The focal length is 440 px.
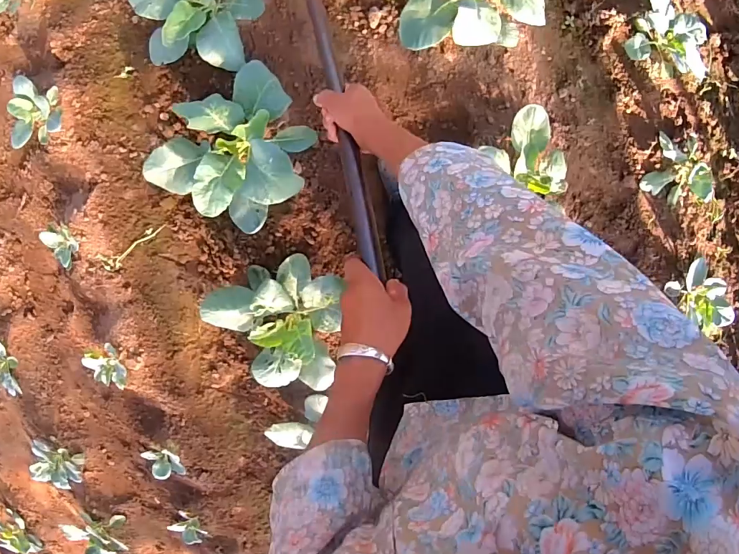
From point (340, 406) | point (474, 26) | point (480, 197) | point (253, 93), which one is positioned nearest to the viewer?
point (480, 197)

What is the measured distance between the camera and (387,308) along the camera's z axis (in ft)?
1.395

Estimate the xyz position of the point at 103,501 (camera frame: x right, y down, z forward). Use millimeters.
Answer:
(-1042, 979, 1409)

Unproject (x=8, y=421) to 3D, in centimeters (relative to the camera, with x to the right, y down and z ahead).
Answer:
(-158.9, 72.3, 142.4)

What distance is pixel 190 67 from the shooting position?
1008 mm

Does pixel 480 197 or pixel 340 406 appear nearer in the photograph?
pixel 480 197

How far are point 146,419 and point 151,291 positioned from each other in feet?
1.600

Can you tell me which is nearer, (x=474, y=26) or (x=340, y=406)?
(x=340, y=406)

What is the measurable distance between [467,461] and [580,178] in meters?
1.134

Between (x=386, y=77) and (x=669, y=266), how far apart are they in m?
1.059

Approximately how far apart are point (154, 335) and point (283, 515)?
1.074 metres

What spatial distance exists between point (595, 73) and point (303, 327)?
3.608 feet

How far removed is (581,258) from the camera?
0.258 metres

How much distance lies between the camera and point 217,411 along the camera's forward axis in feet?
4.495

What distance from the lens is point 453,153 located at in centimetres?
39.4

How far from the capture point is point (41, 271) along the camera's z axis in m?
1.217

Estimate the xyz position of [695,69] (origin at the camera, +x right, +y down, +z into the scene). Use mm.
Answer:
(1003, -555, 919)

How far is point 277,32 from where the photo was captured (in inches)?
38.62

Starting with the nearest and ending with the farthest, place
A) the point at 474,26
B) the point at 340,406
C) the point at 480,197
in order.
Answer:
the point at 480,197
the point at 340,406
the point at 474,26

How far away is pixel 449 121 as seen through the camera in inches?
43.16

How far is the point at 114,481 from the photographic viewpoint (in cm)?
145.7

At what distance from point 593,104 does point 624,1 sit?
1.116ft
